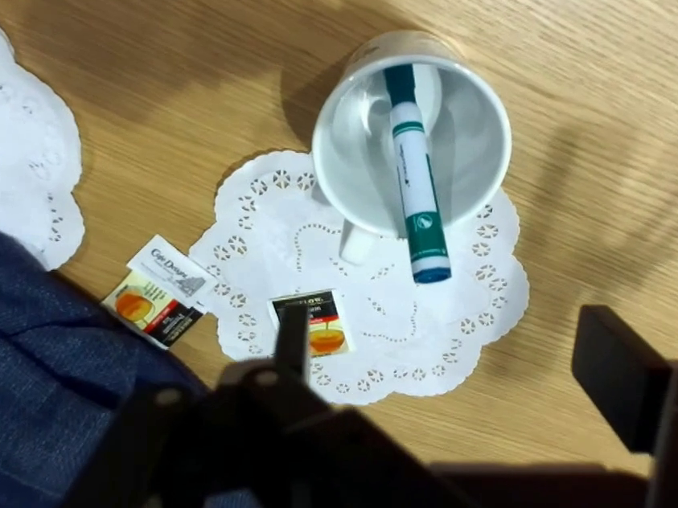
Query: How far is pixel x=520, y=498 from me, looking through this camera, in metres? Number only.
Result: 0.089
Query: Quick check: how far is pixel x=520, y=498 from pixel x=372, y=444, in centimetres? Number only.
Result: 2.3
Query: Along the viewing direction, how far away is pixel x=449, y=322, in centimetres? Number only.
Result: 45.3
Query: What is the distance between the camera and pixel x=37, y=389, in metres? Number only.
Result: 0.424
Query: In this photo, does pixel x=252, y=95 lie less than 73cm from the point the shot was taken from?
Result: Yes.
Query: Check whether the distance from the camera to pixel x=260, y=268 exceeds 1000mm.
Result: No.
